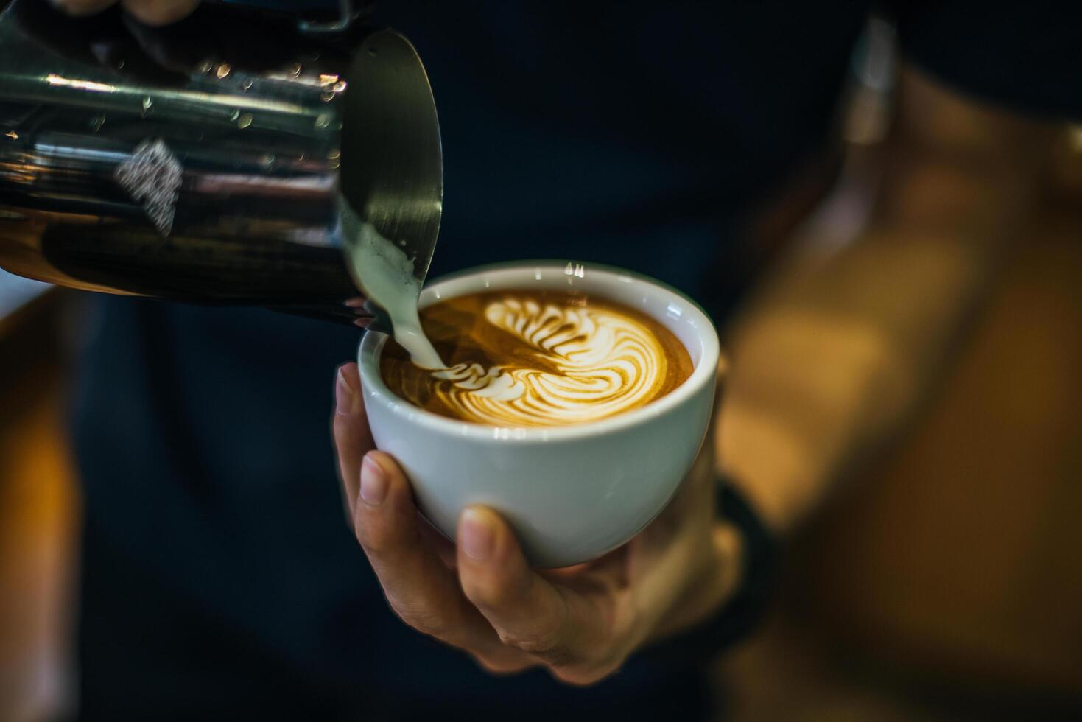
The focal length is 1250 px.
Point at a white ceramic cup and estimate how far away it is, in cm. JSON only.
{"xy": [554, 463], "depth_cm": 34.1}
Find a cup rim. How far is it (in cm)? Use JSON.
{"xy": [542, 432], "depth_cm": 33.8}
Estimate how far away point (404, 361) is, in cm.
39.6
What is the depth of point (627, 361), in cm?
40.7
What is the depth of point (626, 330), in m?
0.423
